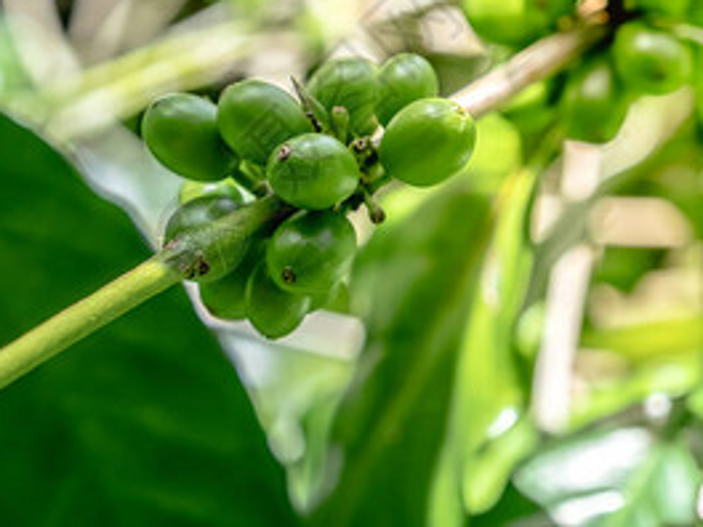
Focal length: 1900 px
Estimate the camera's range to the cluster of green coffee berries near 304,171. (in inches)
It's 10.0 in away.
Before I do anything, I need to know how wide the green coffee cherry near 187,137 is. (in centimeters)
Approximately 1.1 cm.
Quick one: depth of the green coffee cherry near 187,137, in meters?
Estimated at 0.276 m.
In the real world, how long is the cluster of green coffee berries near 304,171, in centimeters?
Around 4.4 cm, longest side.
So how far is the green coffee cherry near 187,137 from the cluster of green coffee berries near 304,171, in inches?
It comes to 1.1 in.
